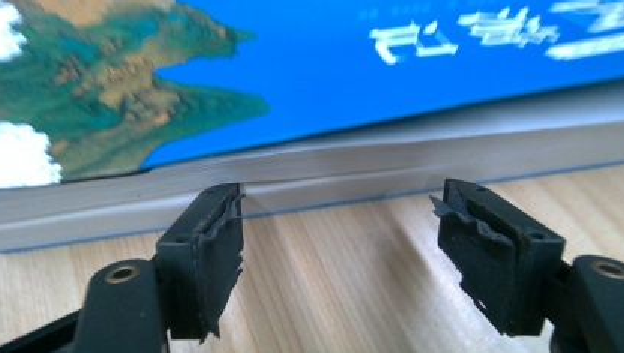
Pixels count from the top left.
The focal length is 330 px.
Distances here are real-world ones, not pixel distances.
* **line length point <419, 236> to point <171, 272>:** 3 in.
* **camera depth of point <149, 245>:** 4 in.
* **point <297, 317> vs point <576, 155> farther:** Point <576, 155>.
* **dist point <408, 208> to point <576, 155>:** 3 in.
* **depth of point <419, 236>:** 5 in.
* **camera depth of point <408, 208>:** 5 in.
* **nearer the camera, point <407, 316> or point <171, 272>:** Point <171, 272>.
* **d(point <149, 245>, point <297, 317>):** 2 in.
